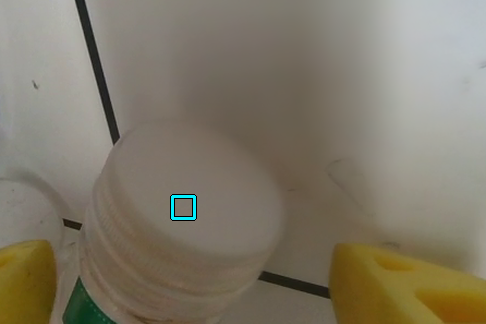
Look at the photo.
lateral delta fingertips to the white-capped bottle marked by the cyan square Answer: Roughly 0.2 cm to the left.
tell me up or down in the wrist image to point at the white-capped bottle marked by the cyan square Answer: Up in the wrist-cam view.
